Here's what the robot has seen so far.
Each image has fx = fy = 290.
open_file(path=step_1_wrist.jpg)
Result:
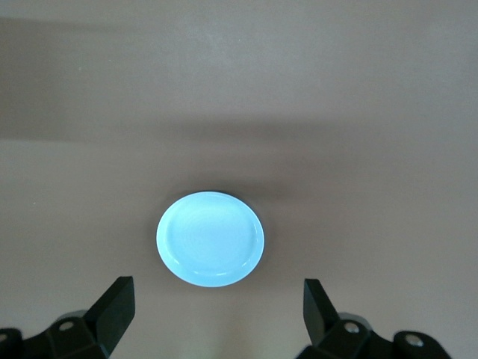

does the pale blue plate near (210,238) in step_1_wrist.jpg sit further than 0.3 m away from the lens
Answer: Yes
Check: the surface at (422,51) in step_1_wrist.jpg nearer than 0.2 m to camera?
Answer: No
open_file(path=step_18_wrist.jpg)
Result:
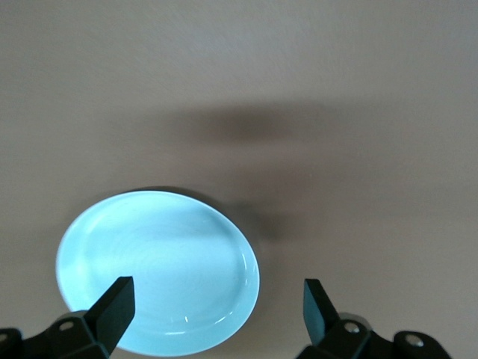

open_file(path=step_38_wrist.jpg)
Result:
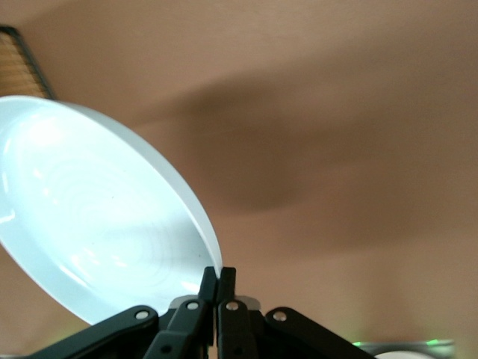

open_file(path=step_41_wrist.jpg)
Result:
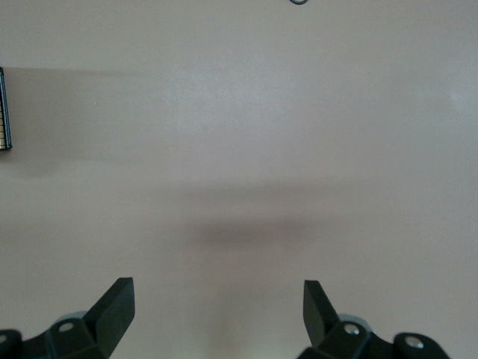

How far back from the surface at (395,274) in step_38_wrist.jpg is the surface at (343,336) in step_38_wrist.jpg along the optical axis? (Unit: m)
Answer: Approximately 0.086 m
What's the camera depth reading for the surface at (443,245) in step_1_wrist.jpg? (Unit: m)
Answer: Approximately 0.524 m
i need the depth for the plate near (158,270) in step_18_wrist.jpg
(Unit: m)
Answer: Approximately 0.288 m
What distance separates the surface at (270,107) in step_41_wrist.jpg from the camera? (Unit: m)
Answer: Approximately 0.574 m
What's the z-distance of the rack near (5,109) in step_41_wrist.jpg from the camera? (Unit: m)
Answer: Approximately 0.561 m
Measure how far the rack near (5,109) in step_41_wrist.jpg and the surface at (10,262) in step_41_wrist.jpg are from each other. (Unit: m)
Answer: Approximately 0.319 m
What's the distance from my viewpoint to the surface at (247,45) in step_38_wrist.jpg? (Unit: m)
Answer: Approximately 0.352 m
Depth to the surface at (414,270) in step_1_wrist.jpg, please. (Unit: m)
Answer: Approximately 0.540 m
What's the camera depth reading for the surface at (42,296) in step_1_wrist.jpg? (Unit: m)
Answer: Approximately 0.556 m
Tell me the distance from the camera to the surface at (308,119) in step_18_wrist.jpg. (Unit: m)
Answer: Approximately 0.243 m
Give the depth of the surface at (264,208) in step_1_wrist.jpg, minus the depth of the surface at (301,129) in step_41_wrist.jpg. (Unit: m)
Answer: -0.081 m
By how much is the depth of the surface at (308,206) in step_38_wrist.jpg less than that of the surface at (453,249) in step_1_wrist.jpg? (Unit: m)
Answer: 0.088 m
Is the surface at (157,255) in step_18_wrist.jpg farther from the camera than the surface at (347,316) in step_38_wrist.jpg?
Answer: No
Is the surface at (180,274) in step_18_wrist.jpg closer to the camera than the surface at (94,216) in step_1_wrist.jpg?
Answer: Yes
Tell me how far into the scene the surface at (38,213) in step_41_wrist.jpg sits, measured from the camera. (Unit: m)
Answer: Approximately 0.597 m
